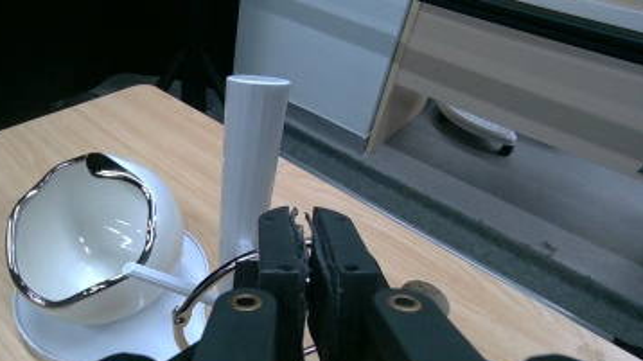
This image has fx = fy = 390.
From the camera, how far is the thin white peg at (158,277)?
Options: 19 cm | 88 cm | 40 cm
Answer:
19 cm
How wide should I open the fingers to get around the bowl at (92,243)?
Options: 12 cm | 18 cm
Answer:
12 cm
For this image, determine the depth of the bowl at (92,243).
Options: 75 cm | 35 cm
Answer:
35 cm
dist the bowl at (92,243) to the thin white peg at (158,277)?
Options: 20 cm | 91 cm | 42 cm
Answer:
20 cm
